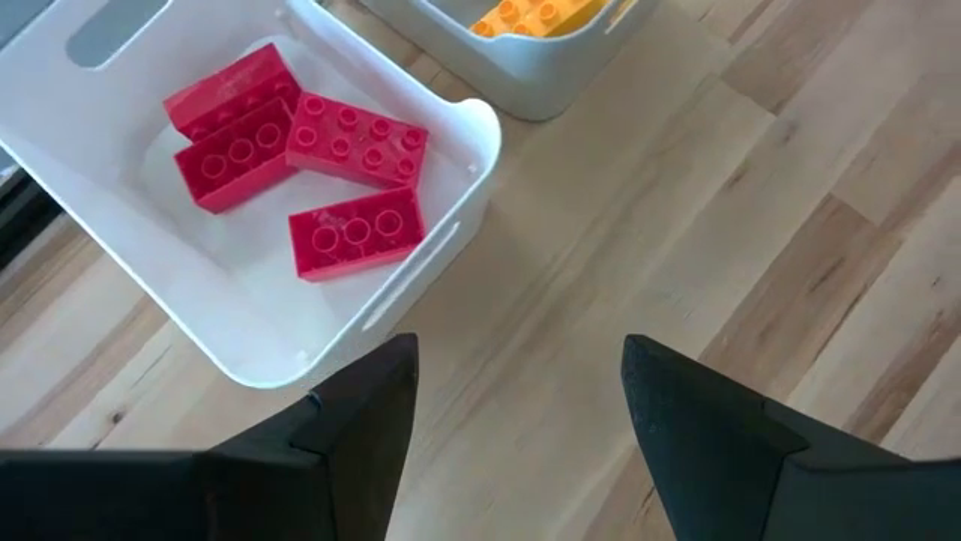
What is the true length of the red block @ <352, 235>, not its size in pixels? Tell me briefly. Measured along its longest side, the red block @ <352, 235> is about 6.6cm.
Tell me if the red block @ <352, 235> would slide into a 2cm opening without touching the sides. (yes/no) no
